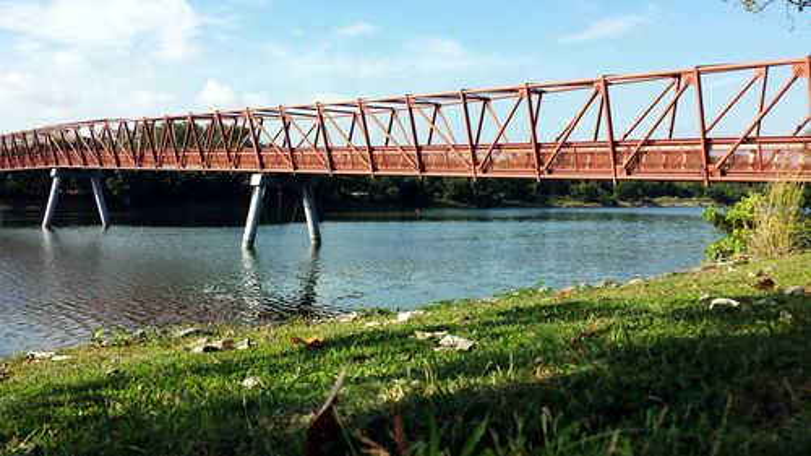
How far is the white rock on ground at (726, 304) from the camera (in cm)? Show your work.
Edge pixels: (709, 304), (740, 302)
Actual size ≈ 35.4 cm
Size in the image = sqrt((740 - 709)^2 + (304 - 302)^2) = 31 px
Focal length ≈ 550 px
Depth = focal length * actual size / size in the image = 550 * 35.4 / 31 = 628.1 cm
